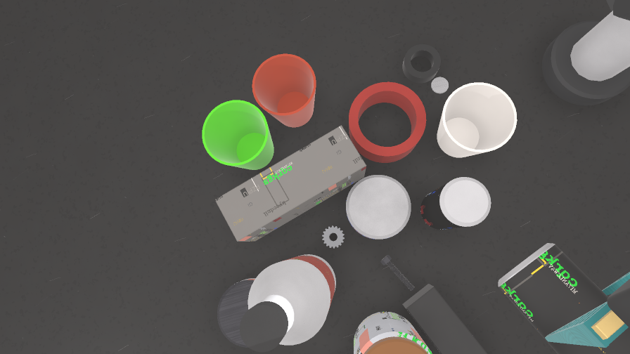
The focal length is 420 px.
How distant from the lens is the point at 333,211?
0.58m

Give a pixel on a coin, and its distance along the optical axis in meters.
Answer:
[439, 85], 0.596 meters

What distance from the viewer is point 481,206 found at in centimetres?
43.8

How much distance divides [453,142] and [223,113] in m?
0.28

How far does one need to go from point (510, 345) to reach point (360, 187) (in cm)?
28.0

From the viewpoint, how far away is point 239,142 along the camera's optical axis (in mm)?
607

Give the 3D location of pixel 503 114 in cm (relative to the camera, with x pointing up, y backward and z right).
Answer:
(7.6, -51.0, 22.9)

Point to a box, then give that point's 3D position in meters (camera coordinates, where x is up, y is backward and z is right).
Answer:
(292,186), at (-0.011, -0.498, -0.027)

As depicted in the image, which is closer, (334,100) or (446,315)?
(446,315)

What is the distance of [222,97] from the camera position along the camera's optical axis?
2.045 ft

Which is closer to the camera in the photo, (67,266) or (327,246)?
(327,246)

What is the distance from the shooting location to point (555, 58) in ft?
1.82

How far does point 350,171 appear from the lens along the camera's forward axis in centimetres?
49.5

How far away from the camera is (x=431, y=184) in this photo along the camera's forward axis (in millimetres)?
578

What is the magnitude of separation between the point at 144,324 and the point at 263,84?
1.213ft

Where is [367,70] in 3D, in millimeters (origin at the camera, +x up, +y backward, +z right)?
(155, -610, 76)

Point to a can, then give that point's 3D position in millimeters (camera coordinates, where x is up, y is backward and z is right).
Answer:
(456,204), at (-29, -440, 149)

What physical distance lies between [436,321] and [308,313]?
0.23 m

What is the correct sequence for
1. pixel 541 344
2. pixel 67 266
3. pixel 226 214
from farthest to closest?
pixel 67 266
pixel 541 344
pixel 226 214

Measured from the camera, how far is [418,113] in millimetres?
546

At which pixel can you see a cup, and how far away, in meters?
(476,120), 0.571 meters
